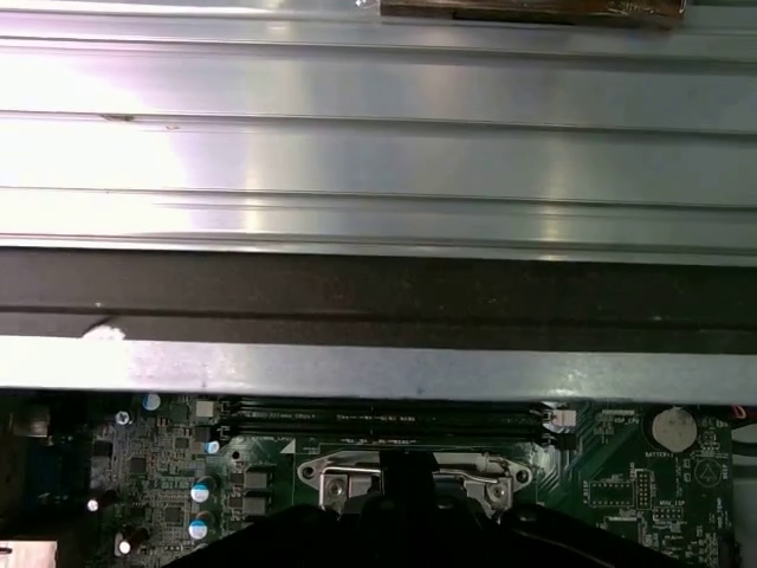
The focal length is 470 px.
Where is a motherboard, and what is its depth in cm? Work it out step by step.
Location: (191, 468)
Opposite edges: (91, 480), (731, 480)
Apparent span = 731 - 91 = 640 px
Real span ≈ 28.4 cm
Depth = focal length · real span / apparent span = 470 · 28.4 / 640 = 20.9 cm
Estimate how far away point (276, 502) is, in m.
0.20
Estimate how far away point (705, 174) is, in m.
0.24
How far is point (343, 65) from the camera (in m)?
0.24
